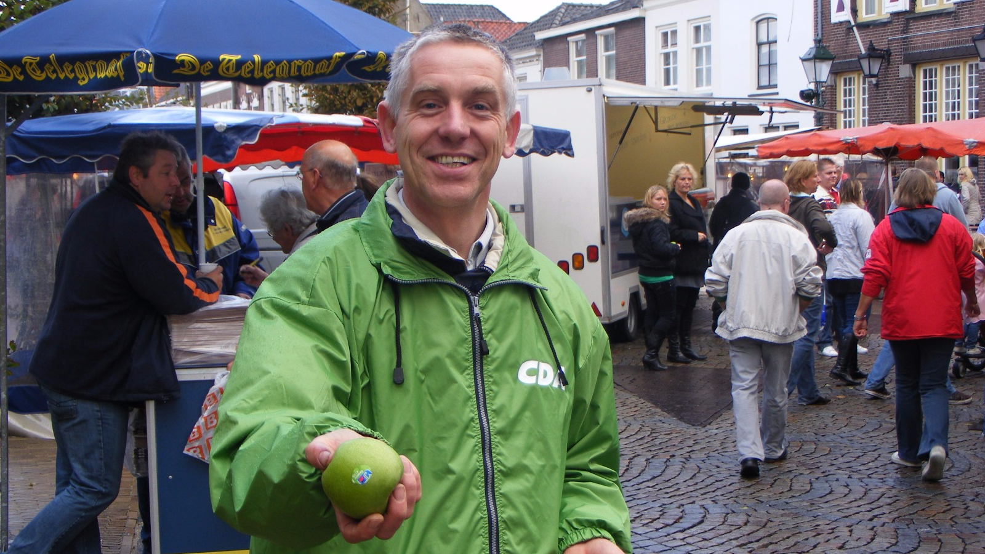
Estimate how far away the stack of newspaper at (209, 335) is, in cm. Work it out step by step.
Edge pixels: (167, 321), (244, 321)
True size ≈ 31.5 cm
Apparent size = 244 - 167 = 77 px
Focal length ≈ 940 px
Distance from the camera = focal length * true size / apparent size = 940 * 31.5 / 77 = 384.5 cm
